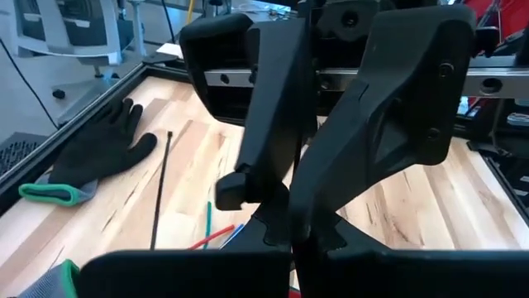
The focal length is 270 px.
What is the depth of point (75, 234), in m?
0.311
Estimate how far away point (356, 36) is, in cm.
12.2
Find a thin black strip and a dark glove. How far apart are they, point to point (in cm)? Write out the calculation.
Thin black strip: at (169, 132), depth ~ 46.4 cm
Dark glove: at (96, 156), depth ~ 38.2 cm
Difference in the image plane ~ 8.7 cm
Depth difference = 46.4 - 38.2 = 8.2 cm
Straight-line distance = sqrt(difference in the image plane**2 + depth difference**2) = sqrt(8.7**2 + 8.2**2) = 12.0 cm
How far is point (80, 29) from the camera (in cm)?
132.4
